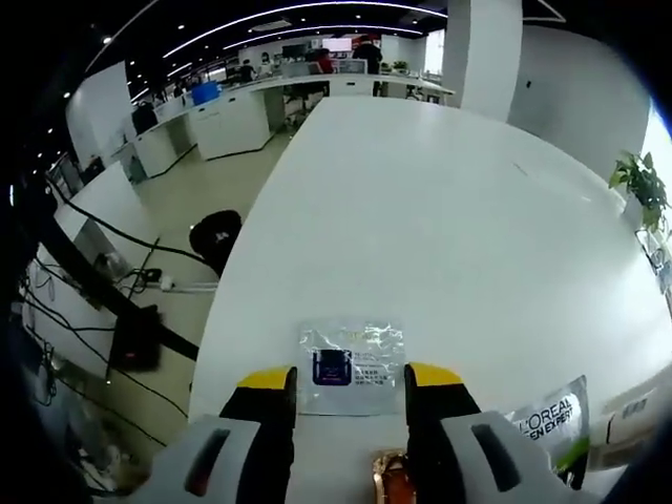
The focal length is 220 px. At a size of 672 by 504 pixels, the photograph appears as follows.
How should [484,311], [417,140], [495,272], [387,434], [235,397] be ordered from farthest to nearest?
[417,140]
[495,272]
[484,311]
[387,434]
[235,397]

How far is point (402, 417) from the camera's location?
0.102 meters

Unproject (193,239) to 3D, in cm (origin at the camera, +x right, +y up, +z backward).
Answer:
(-72.1, 11.8, -86.4)

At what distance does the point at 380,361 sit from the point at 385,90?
4731mm

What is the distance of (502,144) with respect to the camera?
396mm

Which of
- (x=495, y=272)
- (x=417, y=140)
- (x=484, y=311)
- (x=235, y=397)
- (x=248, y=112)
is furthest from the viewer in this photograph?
(x=248, y=112)

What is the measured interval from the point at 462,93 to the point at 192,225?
2.832 meters

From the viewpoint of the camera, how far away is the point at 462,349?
0.410 feet

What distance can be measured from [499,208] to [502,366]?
0.633 ft

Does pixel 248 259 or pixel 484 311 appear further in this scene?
pixel 248 259

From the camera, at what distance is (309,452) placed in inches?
3.55

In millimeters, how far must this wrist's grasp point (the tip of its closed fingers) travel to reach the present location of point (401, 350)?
37

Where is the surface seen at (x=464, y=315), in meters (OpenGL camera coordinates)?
(0.085, -0.036, -0.140)

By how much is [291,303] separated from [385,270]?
0.074m

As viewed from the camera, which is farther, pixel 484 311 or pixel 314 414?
pixel 484 311

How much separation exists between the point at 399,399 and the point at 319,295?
0.287 feet

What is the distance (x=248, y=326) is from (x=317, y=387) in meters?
0.064

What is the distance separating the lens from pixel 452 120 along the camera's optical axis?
1.571 ft

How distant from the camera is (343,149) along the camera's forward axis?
0.304m

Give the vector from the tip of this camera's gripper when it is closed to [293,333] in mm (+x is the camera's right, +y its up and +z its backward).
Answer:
(-32, 6, -12)

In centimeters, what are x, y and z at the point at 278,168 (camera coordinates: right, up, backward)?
(-9.3, 13.2, -27.5)

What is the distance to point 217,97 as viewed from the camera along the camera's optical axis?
158.8 centimetres

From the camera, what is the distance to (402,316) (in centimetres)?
14.2

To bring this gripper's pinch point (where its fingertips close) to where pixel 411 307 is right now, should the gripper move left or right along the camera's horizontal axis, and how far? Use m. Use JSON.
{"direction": "right", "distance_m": 0.047}

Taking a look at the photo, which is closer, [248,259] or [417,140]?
[248,259]

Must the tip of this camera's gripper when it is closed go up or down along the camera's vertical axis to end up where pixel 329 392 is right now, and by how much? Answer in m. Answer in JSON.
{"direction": "down", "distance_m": 0.023}

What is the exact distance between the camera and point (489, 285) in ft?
0.505
